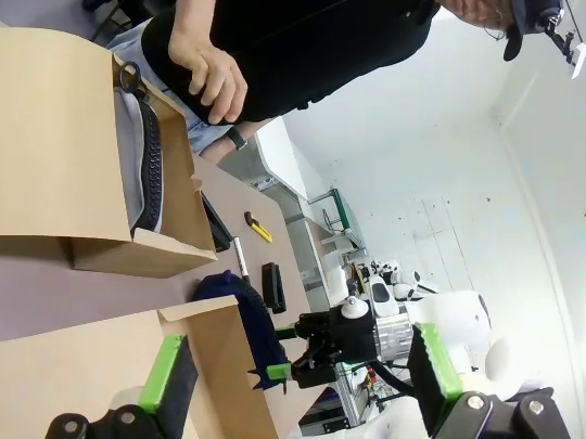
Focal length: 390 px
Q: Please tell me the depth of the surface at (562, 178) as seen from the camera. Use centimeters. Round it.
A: 247
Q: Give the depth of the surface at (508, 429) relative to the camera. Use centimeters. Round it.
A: 8
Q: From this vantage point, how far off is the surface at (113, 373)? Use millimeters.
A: 281
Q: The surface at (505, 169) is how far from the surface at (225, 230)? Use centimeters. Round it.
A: 320
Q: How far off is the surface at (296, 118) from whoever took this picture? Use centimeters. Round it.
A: 287
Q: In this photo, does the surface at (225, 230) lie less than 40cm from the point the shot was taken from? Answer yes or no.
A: no
